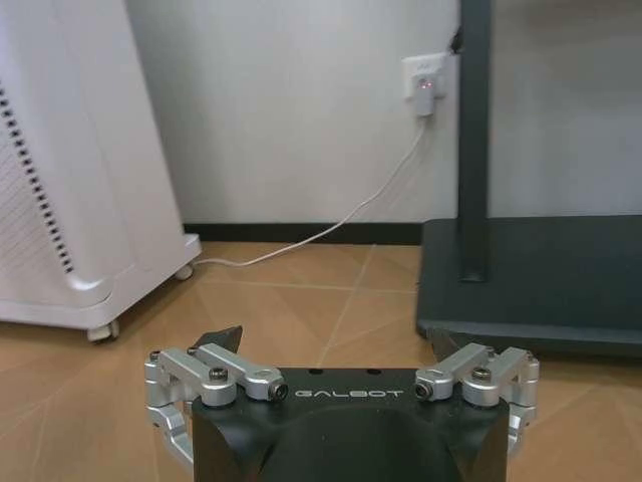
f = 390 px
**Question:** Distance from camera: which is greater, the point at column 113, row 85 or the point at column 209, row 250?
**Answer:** the point at column 209, row 250

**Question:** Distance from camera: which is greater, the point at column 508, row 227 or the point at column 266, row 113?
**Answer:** the point at column 266, row 113

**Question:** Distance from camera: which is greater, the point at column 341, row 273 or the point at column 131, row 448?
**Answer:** the point at column 341, row 273

